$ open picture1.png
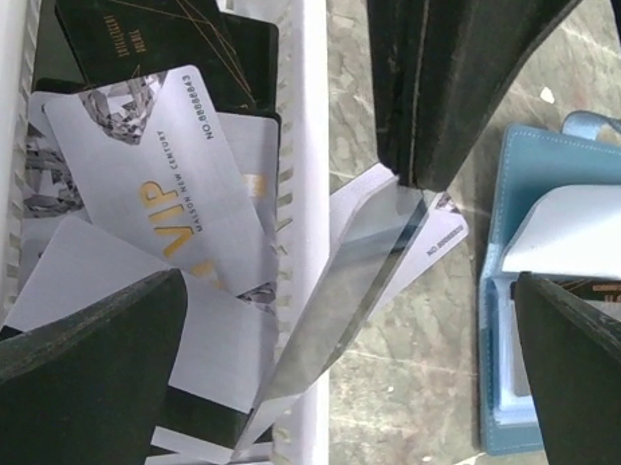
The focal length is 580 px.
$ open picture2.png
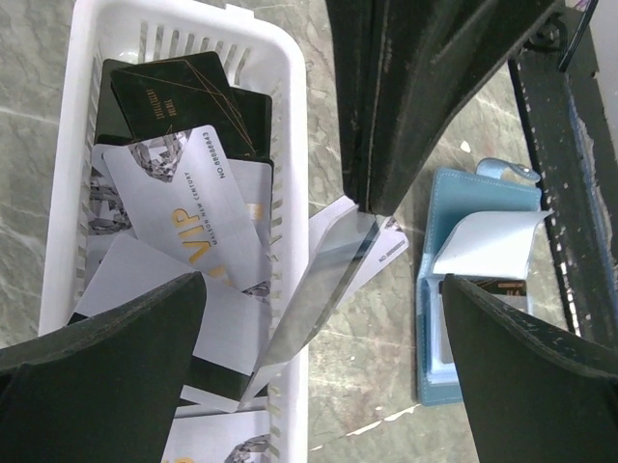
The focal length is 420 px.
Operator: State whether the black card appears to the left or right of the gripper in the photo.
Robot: left
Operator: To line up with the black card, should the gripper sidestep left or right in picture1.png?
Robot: left
